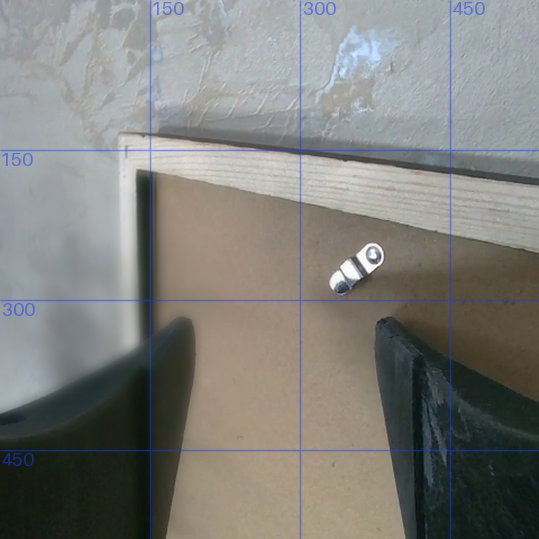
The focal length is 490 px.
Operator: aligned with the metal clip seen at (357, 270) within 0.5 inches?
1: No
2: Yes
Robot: 1: No
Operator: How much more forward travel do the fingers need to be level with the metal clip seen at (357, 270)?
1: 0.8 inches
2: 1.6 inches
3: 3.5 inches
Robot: 1: 0.8 inches
